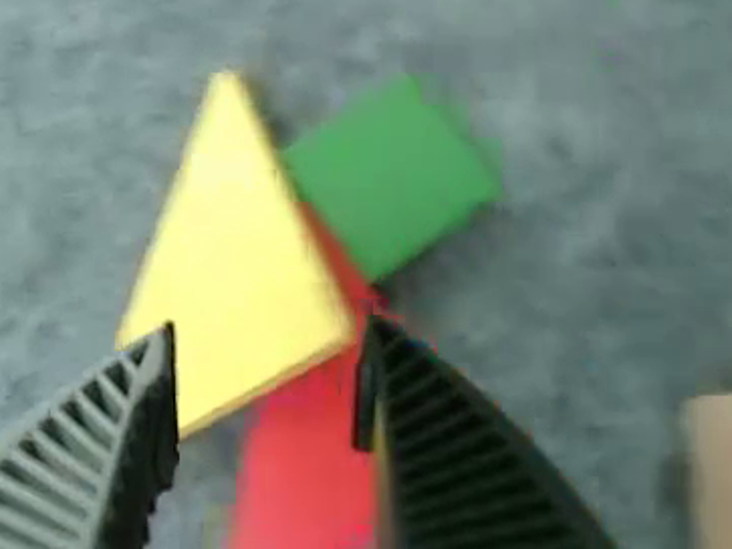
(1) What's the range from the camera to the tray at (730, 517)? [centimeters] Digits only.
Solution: 18.1
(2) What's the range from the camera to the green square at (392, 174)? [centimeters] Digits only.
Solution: 19.2
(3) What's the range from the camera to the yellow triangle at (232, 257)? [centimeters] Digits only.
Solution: 18.9
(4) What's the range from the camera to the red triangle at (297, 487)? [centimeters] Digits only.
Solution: 18.5
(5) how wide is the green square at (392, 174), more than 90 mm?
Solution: no
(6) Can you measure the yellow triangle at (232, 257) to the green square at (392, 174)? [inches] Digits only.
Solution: 1.5
